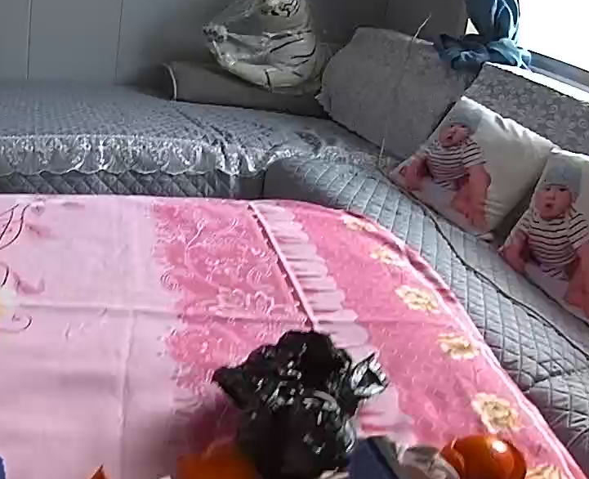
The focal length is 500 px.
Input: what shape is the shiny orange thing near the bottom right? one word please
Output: round
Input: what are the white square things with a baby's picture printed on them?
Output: pillows
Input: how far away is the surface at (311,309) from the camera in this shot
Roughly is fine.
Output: about 0.5 m
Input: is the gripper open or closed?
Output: can't tell, no gripper is clearly visible
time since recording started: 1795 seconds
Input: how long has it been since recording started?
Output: 1795 seconds
